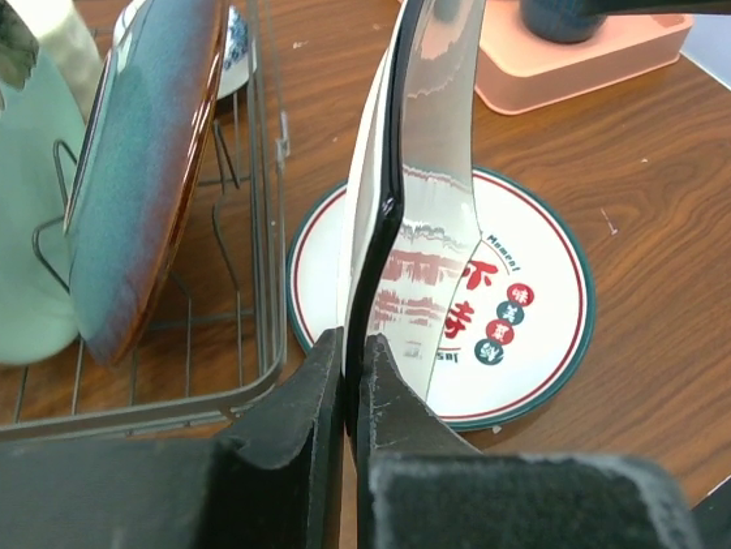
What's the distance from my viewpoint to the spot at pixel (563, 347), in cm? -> ~31 cm
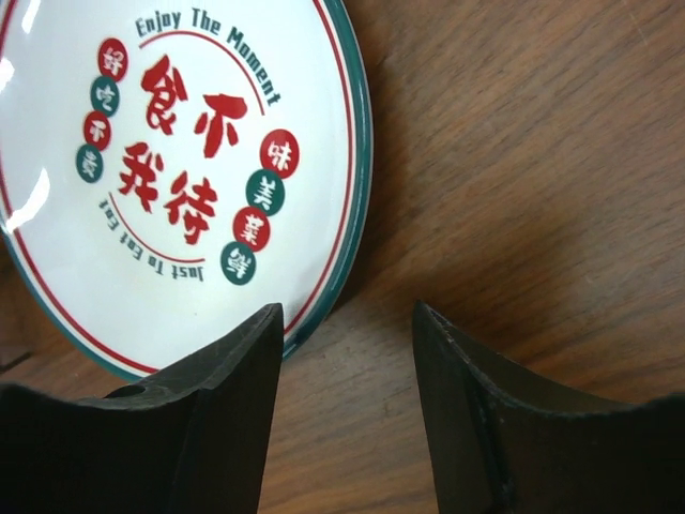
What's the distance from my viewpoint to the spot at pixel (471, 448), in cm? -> ~8 cm
